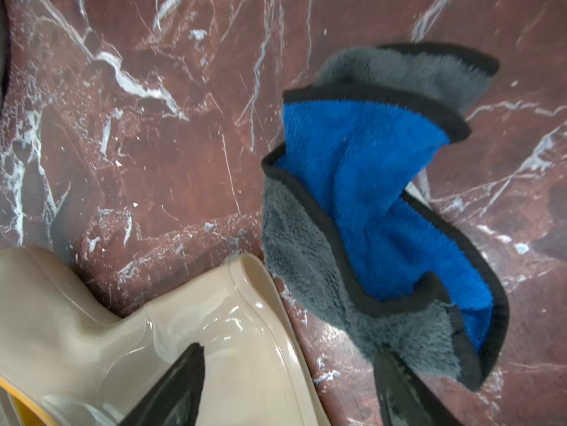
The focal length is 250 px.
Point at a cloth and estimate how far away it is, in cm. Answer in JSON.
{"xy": [371, 212], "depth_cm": 13.9}
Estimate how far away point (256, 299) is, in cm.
18.4
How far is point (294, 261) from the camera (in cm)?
14.5
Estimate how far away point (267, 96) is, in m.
0.177
